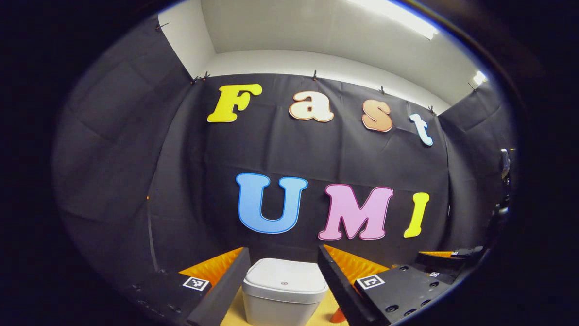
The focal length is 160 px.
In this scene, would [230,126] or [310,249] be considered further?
[230,126]

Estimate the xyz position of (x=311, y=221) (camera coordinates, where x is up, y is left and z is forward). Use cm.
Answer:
(-29.3, -9.8, 64.1)

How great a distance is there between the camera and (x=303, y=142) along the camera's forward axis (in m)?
0.715

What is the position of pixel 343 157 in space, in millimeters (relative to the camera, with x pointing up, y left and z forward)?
(30, -253, 695)

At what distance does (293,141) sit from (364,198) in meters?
0.455

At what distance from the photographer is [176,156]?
25.24 inches

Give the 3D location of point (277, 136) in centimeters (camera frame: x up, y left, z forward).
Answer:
(14.4, 5.5, 72.1)

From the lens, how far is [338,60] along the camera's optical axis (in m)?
0.981

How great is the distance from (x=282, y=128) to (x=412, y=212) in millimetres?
868

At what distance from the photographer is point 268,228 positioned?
0.631 meters

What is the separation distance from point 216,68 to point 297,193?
1.230 meters

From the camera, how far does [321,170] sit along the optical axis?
685 millimetres

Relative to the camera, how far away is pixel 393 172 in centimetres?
67.2

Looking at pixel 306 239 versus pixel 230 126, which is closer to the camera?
pixel 306 239

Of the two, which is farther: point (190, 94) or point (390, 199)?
point (190, 94)

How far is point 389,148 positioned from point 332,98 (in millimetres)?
436

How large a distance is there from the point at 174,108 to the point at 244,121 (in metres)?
0.475

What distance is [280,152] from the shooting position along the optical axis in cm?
70.2

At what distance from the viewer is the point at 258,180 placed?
666 millimetres

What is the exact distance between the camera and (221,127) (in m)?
0.731

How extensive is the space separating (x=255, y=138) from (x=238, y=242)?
0.583m
